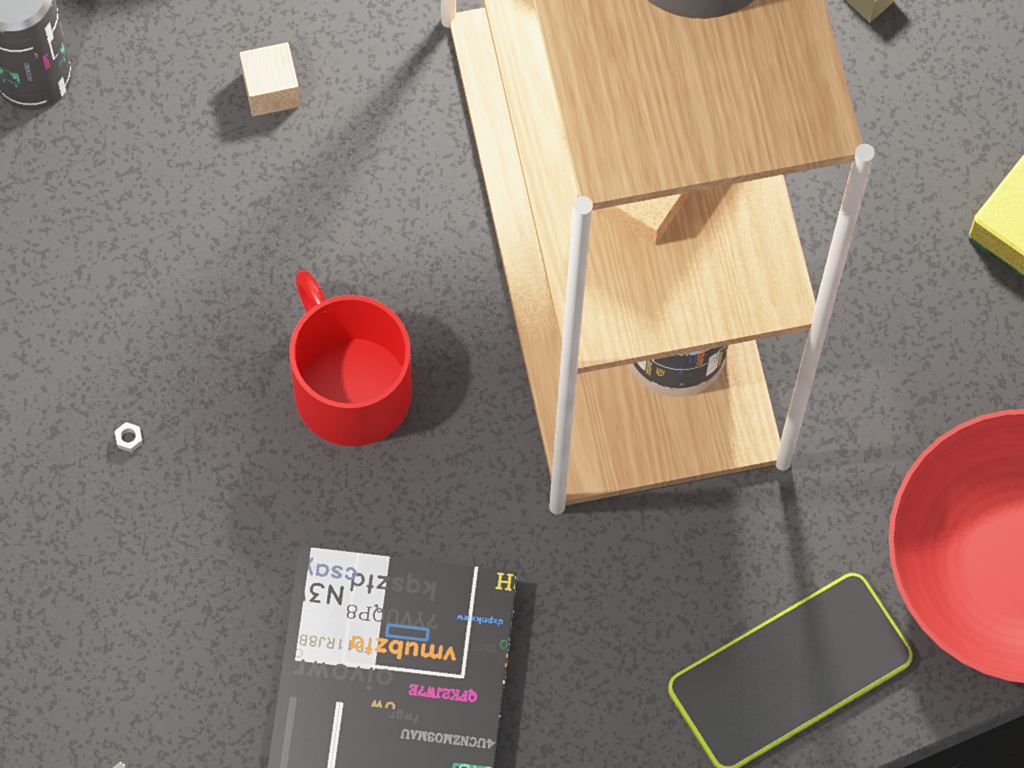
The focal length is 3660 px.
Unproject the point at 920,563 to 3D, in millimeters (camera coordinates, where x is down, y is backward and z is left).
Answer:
(118, -2398, -268)

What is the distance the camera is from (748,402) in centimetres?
244.1

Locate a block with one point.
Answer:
[270,79]

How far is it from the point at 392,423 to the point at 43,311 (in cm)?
25.2

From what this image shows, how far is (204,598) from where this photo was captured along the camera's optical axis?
7.872 feet

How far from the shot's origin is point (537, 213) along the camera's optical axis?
7.255ft

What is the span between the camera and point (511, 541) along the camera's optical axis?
7.926 feet

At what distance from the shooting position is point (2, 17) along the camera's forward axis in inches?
94.21

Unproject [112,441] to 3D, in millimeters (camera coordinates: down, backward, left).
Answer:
(38, -2436, 266)

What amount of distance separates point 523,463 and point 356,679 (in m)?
0.191

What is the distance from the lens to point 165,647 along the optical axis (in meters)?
2.388

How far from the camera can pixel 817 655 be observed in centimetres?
238.4

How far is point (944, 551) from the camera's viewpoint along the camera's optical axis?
2.412 m

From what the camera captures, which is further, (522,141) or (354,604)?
(354,604)

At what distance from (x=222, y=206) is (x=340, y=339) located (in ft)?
0.422

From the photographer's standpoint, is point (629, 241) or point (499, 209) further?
point (499, 209)

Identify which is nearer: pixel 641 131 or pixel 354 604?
pixel 641 131

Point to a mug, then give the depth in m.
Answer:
[349,366], 2.452 m

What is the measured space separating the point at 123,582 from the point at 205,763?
13.4 cm
